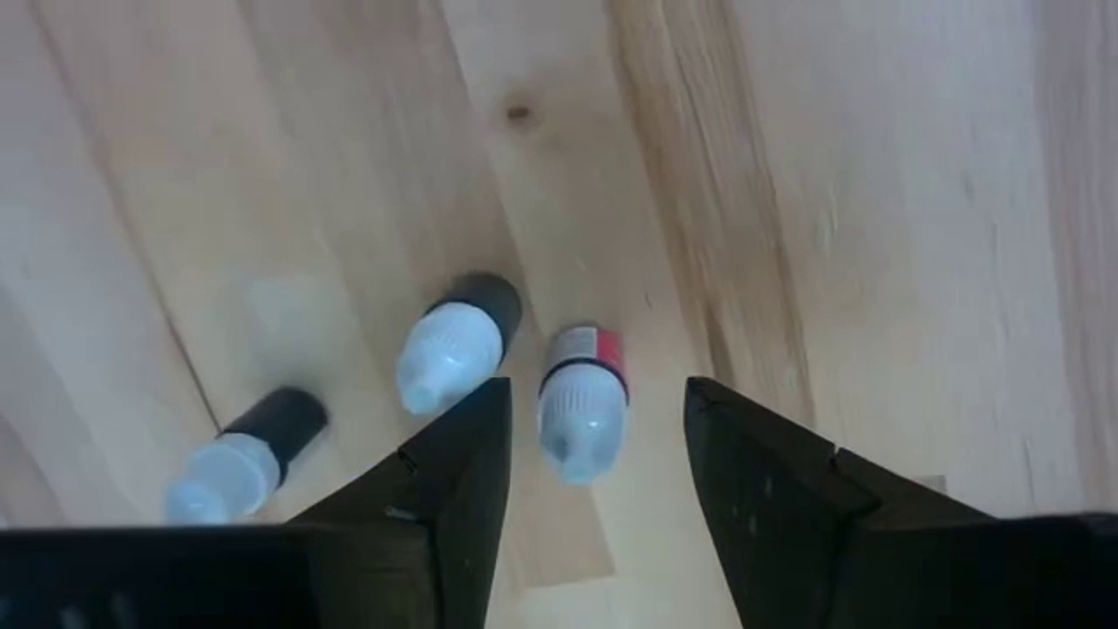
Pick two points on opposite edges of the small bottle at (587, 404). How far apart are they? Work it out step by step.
Actual size ≈ 1.7 cm
Endpoints: (540, 404), (628, 404)
Apparent size = 628 - 540 = 88 px
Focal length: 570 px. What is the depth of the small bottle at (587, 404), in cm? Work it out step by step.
Distance = focal length * actual size / apparent size = 570 * 1.7 / 88 = 11.0 cm
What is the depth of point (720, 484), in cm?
9.2
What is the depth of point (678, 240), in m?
0.129
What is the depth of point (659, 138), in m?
0.123
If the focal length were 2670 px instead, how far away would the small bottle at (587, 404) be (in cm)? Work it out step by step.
Distance = focal length * actual size / apparent size = 2670 * 1.7 / 88 = 51.6 cm
